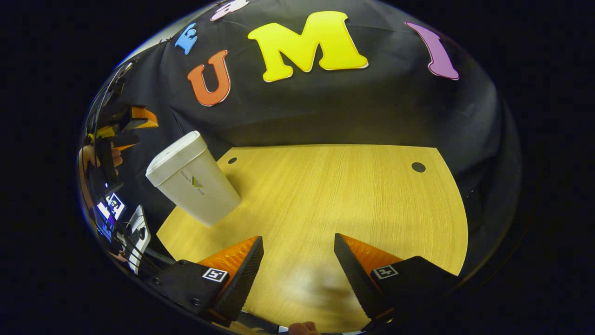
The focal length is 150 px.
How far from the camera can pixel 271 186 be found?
0.496 meters

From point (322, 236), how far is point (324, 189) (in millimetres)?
161

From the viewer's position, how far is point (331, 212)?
0.362m

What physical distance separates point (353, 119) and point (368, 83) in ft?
0.524

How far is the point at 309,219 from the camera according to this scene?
0.360 metres

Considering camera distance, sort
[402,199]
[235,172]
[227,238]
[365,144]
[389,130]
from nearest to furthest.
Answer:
[402,199] < [227,238] < [389,130] < [365,144] < [235,172]

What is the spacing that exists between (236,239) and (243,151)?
54.5 centimetres

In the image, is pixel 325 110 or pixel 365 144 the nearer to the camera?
pixel 325 110

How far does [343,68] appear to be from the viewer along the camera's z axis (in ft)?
1.067

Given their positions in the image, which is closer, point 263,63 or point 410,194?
point 410,194

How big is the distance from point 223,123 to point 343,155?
0.580 meters

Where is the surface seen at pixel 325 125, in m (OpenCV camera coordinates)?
(0.101, -0.195, 0.520)

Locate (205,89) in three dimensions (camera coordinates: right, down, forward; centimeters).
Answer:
(-44.4, -45.3, 50.6)

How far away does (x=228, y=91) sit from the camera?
1.630ft

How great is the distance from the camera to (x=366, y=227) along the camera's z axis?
0.985 feet

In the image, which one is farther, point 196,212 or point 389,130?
point 389,130

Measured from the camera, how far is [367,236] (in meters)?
0.281

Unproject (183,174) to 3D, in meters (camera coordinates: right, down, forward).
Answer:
(-0.295, 0.005, 0.304)

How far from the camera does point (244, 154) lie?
740mm

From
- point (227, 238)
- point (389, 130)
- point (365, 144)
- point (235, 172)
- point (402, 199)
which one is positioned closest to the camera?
point (402, 199)

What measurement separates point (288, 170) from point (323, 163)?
12.7 centimetres

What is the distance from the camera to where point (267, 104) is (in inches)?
20.01

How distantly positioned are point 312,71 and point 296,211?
474 mm
